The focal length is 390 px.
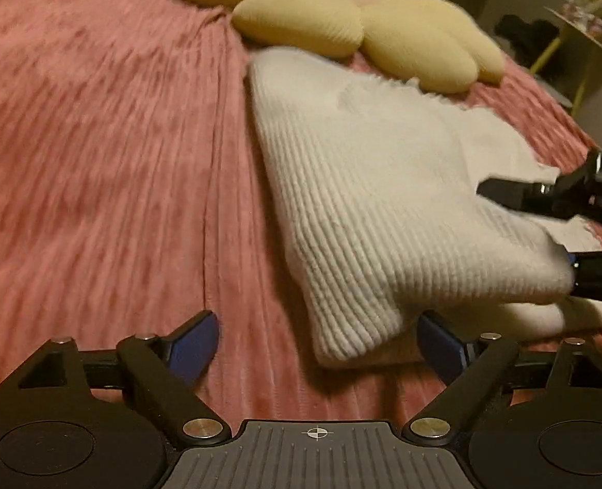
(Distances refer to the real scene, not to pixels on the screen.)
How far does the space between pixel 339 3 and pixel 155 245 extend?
1.220 ft

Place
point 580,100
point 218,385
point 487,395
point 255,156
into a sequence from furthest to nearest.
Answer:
1. point 580,100
2. point 255,156
3. point 218,385
4. point 487,395

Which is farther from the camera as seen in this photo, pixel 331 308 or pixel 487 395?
pixel 331 308

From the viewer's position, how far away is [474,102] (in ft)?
1.397

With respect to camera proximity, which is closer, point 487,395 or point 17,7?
point 487,395

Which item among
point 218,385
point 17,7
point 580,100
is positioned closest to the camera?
point 218,385

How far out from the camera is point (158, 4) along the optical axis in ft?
1.342

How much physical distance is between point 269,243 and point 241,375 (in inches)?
2.99

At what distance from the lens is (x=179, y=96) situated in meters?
0.279

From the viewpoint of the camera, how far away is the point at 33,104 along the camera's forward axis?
0.231m

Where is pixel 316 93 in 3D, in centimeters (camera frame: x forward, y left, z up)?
(25.9, -1.0, 10.7)

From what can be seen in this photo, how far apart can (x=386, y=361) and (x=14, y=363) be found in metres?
0.163

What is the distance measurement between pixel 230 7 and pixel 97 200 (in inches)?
14.29

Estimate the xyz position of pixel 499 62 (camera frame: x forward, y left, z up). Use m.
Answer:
(0.490, -0.305, 0.277)

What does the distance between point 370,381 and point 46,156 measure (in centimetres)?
23.6

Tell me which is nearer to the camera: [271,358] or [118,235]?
[271,358]

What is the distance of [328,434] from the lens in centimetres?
6.3

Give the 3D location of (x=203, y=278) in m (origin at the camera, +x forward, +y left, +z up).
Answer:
(0.180, 0.046, -0.017)

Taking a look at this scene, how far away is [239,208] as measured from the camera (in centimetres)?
21.5

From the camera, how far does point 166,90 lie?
11.04 inches

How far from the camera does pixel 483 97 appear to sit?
1.452 feet

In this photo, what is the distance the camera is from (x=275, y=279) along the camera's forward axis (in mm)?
189

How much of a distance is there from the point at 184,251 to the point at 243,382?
73 mm
